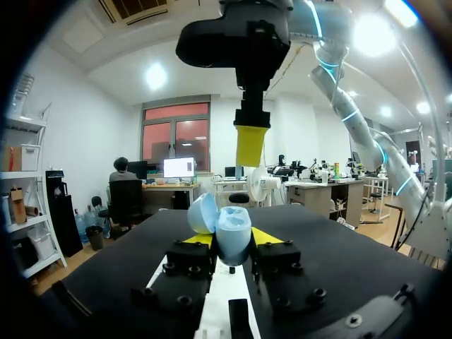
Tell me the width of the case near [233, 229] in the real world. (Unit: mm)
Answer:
Width-wise, the case near [233, 229] comes in at 25 mm.
